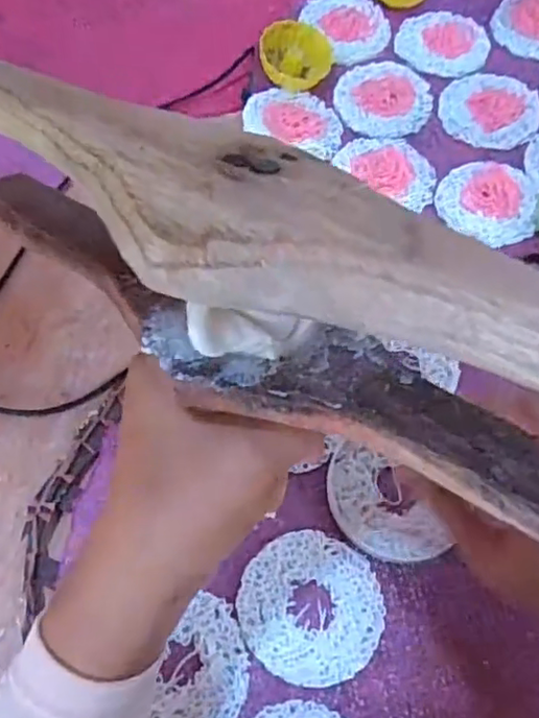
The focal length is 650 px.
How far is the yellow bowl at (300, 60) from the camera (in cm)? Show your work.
Edges: (258, 55), (333, 55)
Actual size ≈ 6.3 cm
Size in pixels = 333 − 258 = 75 px
Depth = focal length × actual size / size in pixels = 650 × 6.3 / 75 = 54.6 cm
